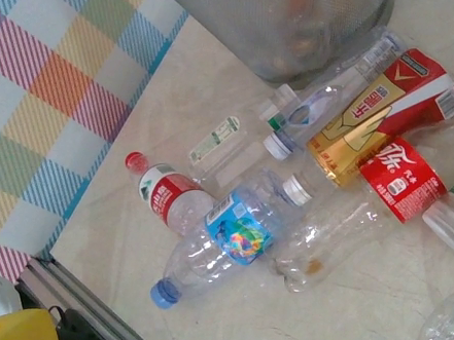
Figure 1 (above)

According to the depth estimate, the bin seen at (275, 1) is forty-one centimetres from the camera.
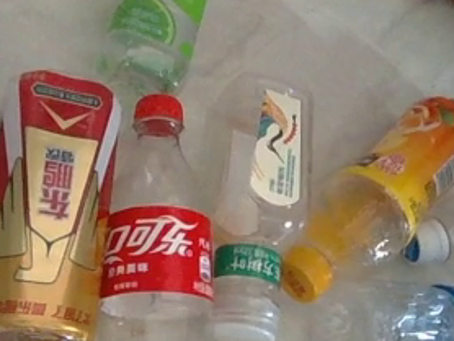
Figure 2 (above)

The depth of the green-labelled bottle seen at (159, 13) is forty centimetres.
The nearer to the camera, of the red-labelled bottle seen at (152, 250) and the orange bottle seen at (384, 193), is the red-labelled bottle.
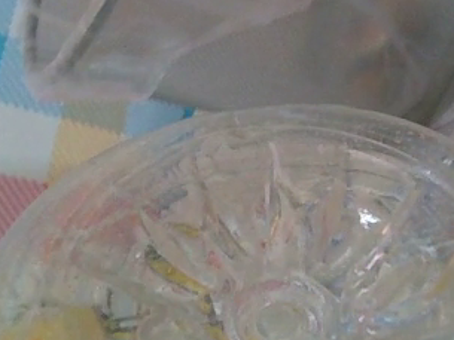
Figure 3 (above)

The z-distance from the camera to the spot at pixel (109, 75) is thirty-four centimetres.
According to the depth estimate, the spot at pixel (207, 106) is forty centimetres from the camera.
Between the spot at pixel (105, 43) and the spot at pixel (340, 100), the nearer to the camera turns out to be the spot at pixel (105, 43).
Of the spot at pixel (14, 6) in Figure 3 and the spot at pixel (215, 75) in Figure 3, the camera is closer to the spot at pixel (215, 75) in Figure 3.
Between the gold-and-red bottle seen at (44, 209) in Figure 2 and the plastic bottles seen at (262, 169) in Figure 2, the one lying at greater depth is the plastic bottles.
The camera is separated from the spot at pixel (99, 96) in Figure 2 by thirty-four centimetres.
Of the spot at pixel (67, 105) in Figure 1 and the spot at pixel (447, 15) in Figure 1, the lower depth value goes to the spot at pixel (447, 15) in Figure 1.
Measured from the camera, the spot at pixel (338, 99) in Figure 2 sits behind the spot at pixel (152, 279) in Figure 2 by nineteen centimetres.
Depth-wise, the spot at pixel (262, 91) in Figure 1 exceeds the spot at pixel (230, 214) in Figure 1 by eighteen centimetres.
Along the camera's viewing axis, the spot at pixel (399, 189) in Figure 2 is forty-two centimetres out.
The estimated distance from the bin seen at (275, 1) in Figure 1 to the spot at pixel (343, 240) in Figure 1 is twenty-five centimetres.
